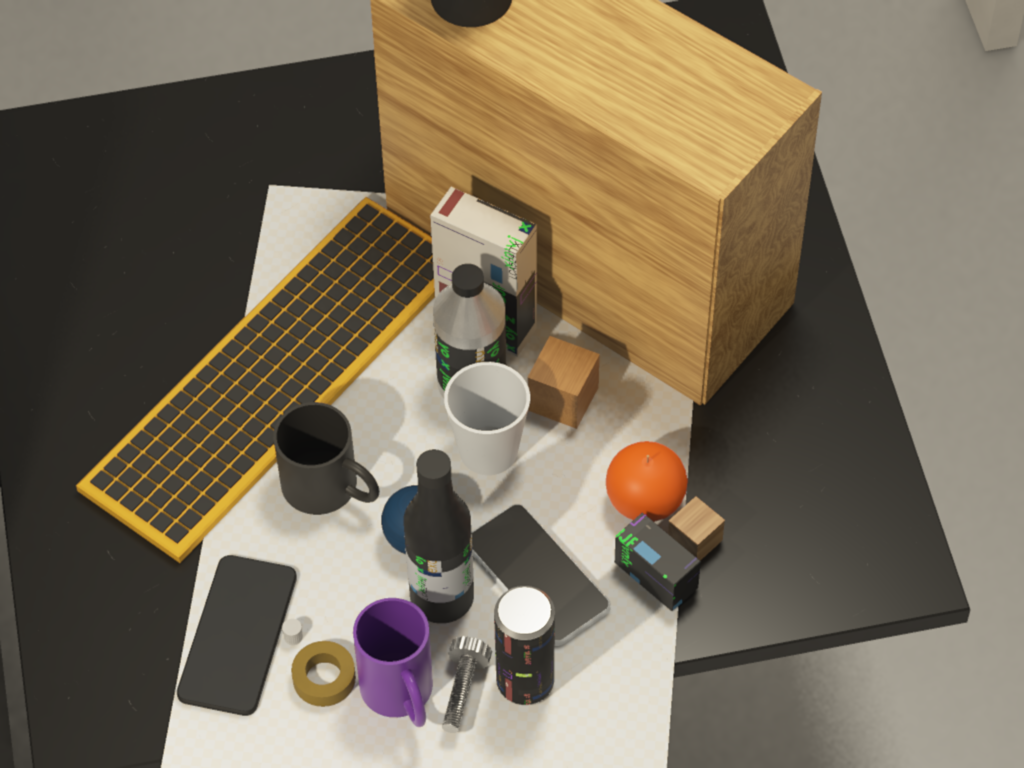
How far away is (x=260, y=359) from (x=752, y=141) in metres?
0.555

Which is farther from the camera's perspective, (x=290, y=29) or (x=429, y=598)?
(x=290, y=29)

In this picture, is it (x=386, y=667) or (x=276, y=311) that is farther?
(x=276, y=311)

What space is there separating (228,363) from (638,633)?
0.490m

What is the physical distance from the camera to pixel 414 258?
2695 millimetres

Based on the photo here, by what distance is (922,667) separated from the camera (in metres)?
3.285

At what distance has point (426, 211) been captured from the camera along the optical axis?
2698mm

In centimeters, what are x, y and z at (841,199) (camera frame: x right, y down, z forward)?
(45.1, -25.2, 368.2)

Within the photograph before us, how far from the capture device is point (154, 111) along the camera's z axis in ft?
9.274

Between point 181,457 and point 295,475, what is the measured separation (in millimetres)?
135

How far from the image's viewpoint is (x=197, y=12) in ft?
12.731

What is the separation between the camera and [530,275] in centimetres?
257.4

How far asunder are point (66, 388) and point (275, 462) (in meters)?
0.228

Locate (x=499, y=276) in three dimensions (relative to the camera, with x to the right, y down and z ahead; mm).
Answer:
(-12, -102, 2550)

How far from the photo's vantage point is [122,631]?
8.154 feet

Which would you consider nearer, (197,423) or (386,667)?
(386,667)

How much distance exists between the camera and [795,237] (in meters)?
2.572
